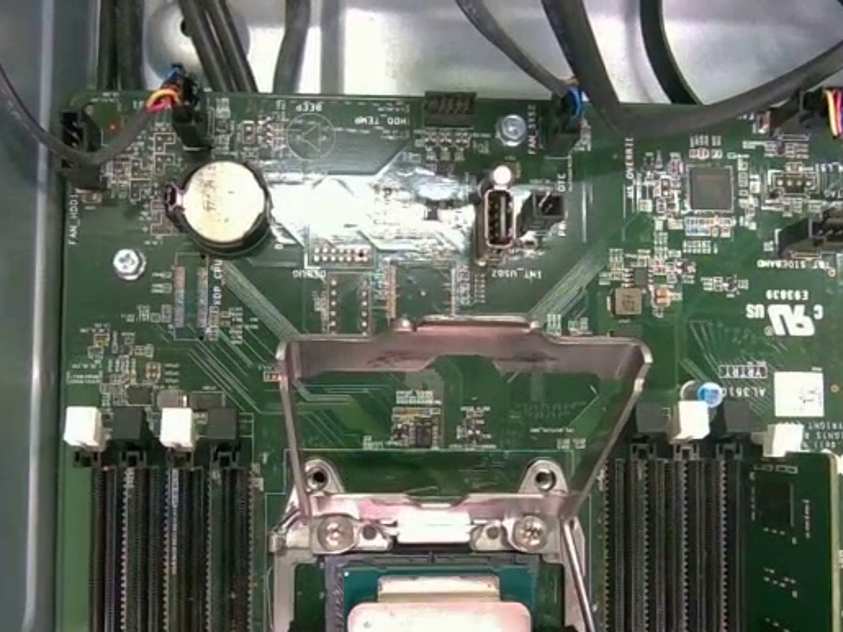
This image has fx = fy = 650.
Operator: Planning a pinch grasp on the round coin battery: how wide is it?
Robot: 24 mm
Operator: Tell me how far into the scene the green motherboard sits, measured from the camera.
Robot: 166 mm
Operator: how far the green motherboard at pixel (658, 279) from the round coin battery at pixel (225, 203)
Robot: 110 mm
